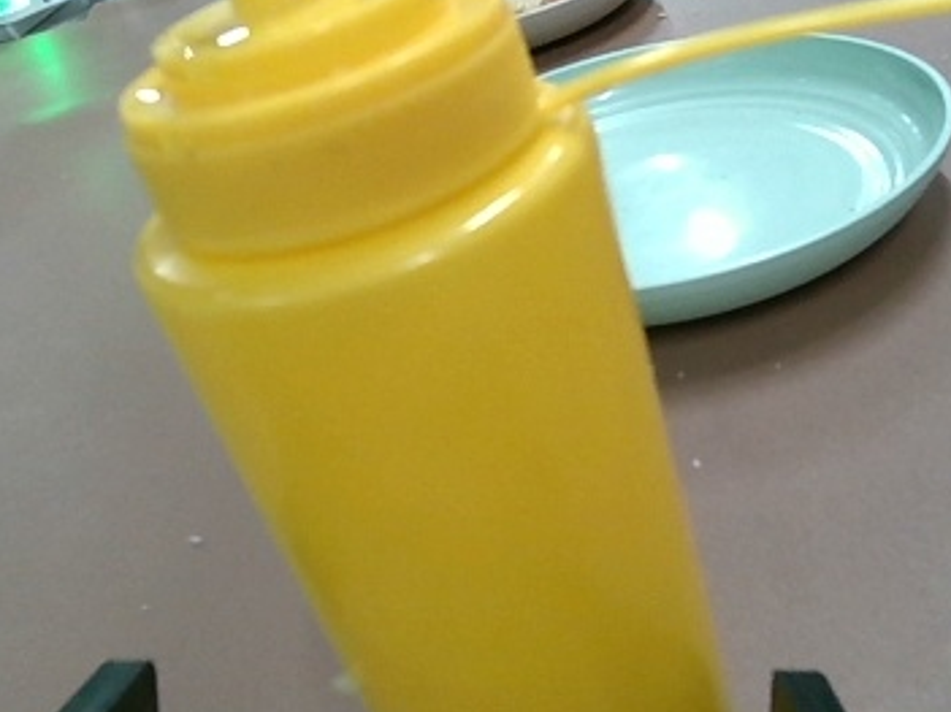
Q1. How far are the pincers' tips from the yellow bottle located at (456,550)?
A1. 2.8 inches

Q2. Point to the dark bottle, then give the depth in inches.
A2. no dark bottle in this image

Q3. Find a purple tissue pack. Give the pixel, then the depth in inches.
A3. purple tissue pack not visible

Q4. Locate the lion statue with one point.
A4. not in frame

